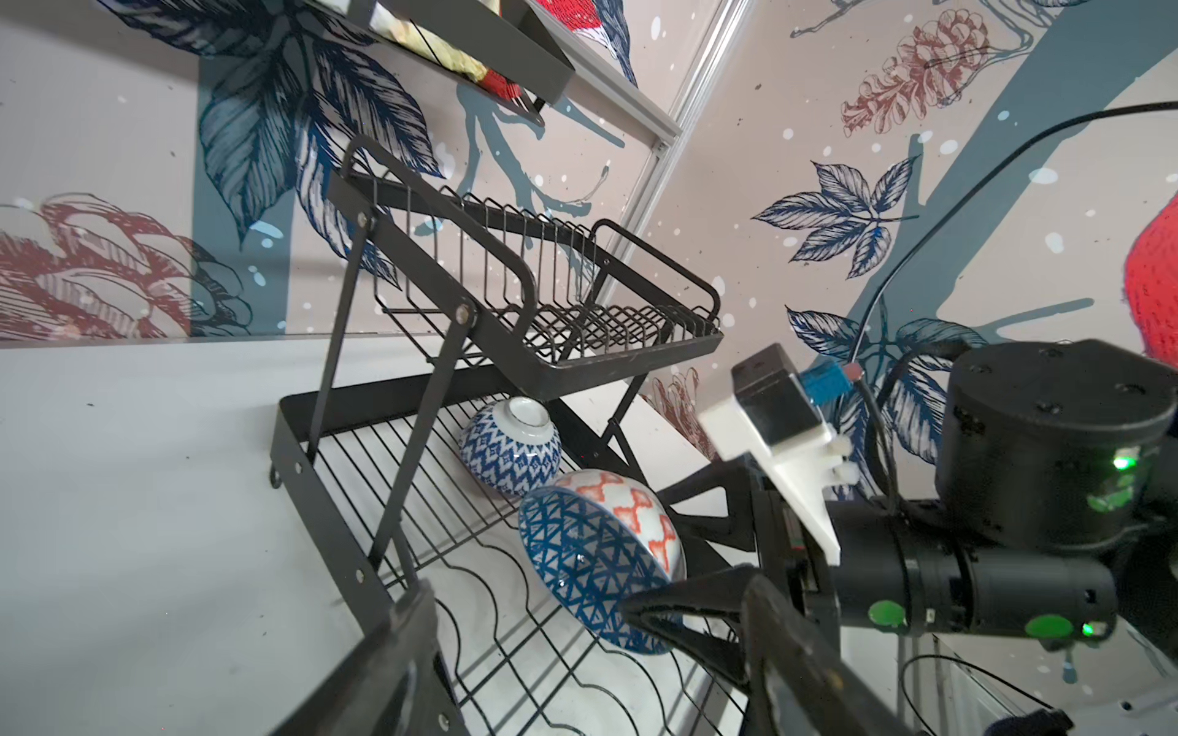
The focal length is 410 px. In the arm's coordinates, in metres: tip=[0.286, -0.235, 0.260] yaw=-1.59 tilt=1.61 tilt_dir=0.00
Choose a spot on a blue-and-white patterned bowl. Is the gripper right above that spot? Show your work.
Blue-and-white patterned bowl: pixel (509, 451)
Going straight down, the gripper lands: below the picture
Gap right in the picture ~ -0.001 m
Gap up in the picture ~ 0.275 m
Picture right, in the arm's axes = (cos(yaw), sin(yaw)) = (cos(-1.59), sin(-1.59)) = (-0.019, -1.000)
Picture up, in the arm's axes = (-sin(yaw), cos(yaw)) = (1.000, -0.019)
Move = gap right * picture right + gap up * picture up = -0.001 * (-0.019, -1.000) + 0.275 * (1.000, -0.019) = (0.275, -0.004) m
Goal = tip + move = (0.286, -0.235) + (0.275, -0.004) = (0.561, -0.239) m
Distance to move = sqrt(0.275**2 + (-0.004)**2) = 0.275 m
Lined up (within 0.02 m)? 0.275 >= 0.02, so no
